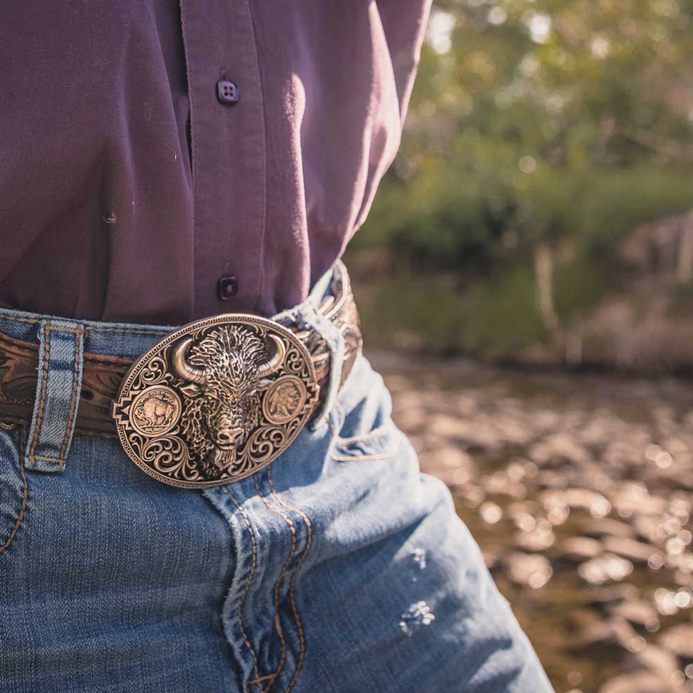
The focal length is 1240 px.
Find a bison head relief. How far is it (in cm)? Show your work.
Position in the image: (223, 387)
Edge pixels: (205, 456), (238, 326)
Apparent size = sqrt((238 - 205)**2 + (456 - 326)**2) = 134 px
Real size ~ 6.2 cm
Distance from the camera = focal length * real size / apparent size = 1240 * 6.2 / 134 = 57.4 cm
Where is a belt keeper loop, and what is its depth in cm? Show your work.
Position in the image: (55, 396)
Edge pixels: (45, 470), (66, 321)
Apparent size = sqrt((66 - 45)**2 + (470 - 321)**2) = 150 px
Real size ~ 6.6 cm
Distance from the camera = focal length * real size / apparent size = 1240 * 6.6 / 150 = 54.6 cm
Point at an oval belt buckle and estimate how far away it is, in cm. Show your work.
Position in the image: (216, 400)
Edge pixels: (122, 445), (309, 356)
Apparent size = sqrt((309 - 122)**2 + (445 - 356)**2) = 207 px
Real size ~ 9.6 cm
Distance from the camera = focal length * real size / apparent size = 1240 * 9.6 / 207 = 57.5 cm
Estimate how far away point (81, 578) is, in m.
0.549
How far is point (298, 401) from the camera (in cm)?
59.8
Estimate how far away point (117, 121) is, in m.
0.538
